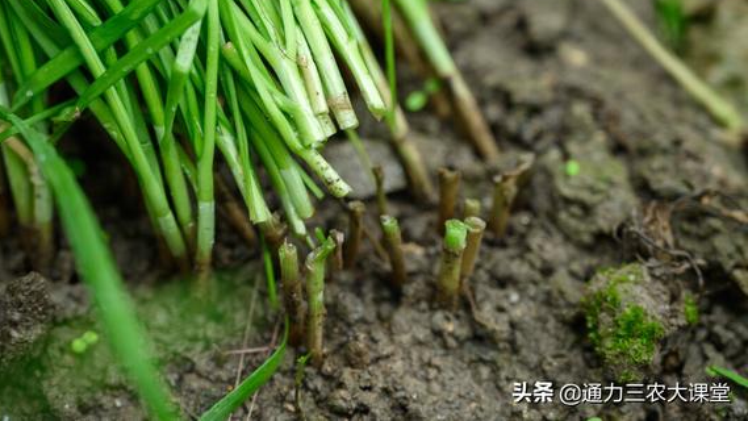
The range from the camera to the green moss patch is 0.334 meters.
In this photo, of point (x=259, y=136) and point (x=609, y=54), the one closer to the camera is point (x=259, y=136).
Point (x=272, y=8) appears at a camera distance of 0.331 meters.
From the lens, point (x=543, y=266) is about 0.363 meters away.
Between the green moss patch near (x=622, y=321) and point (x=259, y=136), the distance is 0.111 meters.
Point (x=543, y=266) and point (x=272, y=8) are 0.112 meters apart.
